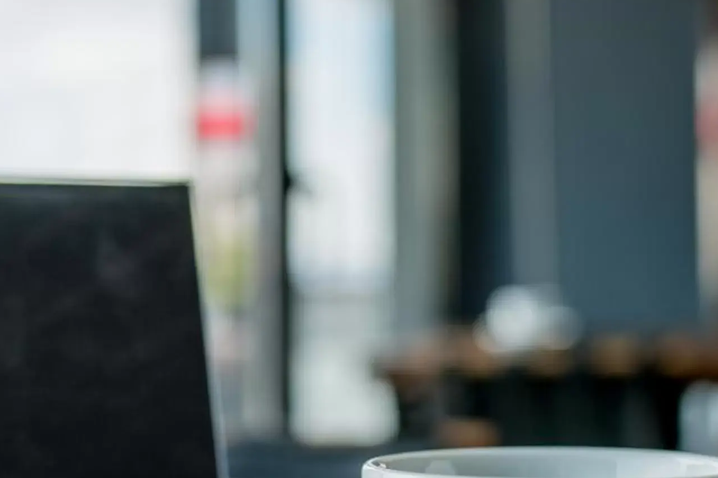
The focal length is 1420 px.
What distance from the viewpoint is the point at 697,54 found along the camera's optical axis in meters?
5.39

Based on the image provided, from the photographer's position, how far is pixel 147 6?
3.77m

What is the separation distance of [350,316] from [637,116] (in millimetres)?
1643

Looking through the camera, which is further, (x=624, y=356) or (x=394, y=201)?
(x=394, y=201)

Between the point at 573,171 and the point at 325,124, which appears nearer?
the point at 325,124

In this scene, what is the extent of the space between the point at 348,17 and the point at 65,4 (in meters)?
0.97

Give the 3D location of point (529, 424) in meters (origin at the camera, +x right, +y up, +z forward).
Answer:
(0.44, -0.48, 3.62)

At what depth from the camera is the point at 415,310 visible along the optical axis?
5404 mm

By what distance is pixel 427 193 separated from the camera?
5.56m

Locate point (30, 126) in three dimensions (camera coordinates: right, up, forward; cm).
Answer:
(-89, 30, 385)

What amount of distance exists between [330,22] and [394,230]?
1053mm

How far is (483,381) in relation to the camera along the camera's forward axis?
366cm

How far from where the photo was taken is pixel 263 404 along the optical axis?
367cm

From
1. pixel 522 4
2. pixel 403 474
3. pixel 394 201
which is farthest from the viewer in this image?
pixel 522 4

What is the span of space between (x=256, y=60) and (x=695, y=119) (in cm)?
233

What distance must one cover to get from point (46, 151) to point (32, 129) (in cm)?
7

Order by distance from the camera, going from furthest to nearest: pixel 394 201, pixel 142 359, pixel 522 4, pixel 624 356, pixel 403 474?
pixel 522 4, pixel 394 201, pixel 624 356, pixel 142 359, pixel 403 474

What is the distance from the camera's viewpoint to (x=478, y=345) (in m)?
3.99

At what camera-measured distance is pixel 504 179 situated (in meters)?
5.97

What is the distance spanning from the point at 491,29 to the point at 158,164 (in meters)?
2.52

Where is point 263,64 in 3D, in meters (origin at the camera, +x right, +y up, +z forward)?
(-0.24, 0.44, 3.64)

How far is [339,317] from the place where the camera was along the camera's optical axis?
4310 mm

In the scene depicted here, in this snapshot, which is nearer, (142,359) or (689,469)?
(689,469)
